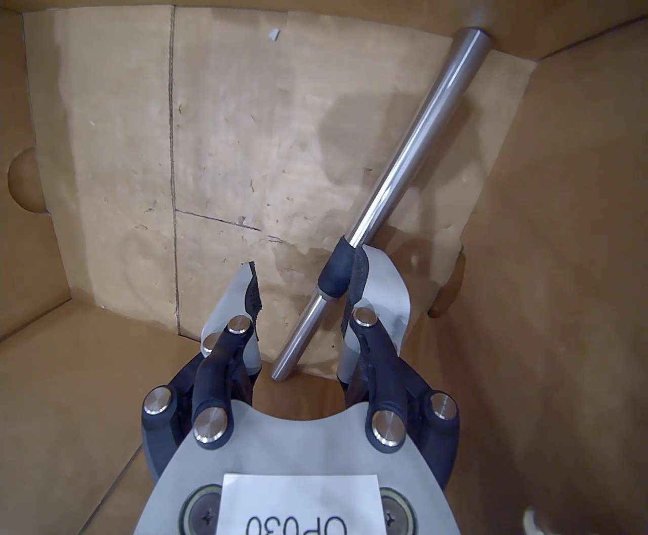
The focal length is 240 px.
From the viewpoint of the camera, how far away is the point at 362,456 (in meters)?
0.068

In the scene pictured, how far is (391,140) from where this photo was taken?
349 millimetres

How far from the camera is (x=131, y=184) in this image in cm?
47.0

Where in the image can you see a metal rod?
(405, 152)

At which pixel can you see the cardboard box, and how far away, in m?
[101, 152], 0.454 m

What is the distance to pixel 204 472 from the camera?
0.065m

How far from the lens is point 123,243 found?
20.97 inches

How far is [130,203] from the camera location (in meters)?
0.486

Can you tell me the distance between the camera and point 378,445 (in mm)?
68

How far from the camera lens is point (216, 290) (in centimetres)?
53.2
